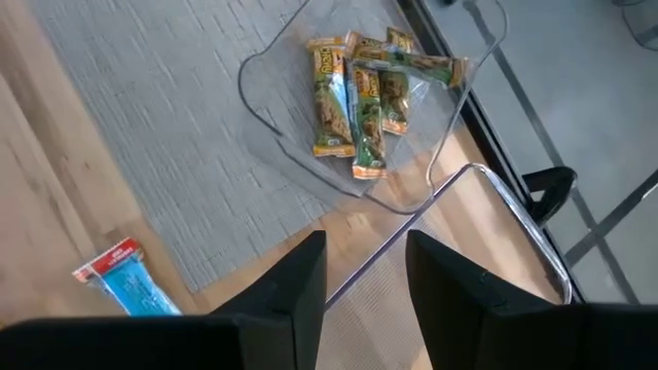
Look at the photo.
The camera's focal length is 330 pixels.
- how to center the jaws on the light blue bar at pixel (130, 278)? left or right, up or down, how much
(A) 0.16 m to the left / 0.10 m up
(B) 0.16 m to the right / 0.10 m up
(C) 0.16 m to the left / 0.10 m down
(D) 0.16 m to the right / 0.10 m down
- C
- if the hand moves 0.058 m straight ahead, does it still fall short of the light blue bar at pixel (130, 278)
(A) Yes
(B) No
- A
